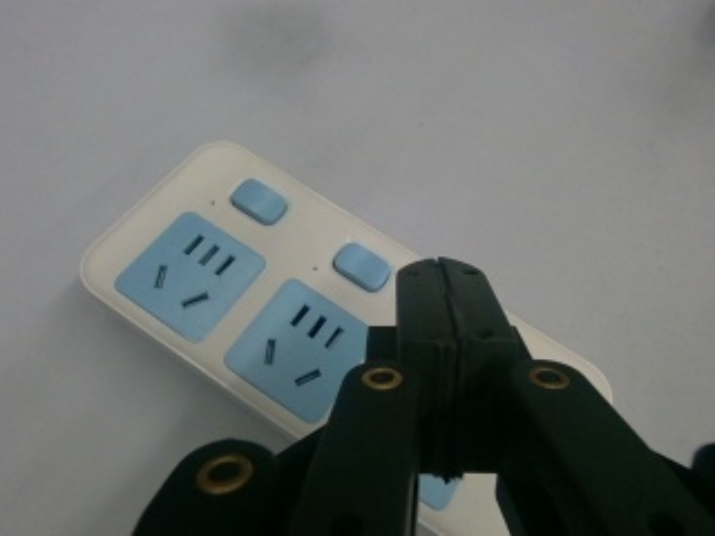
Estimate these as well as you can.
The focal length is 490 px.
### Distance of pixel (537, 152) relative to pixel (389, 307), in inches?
about 4.8 in

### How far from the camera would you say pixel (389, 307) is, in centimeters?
about 15.8 cm

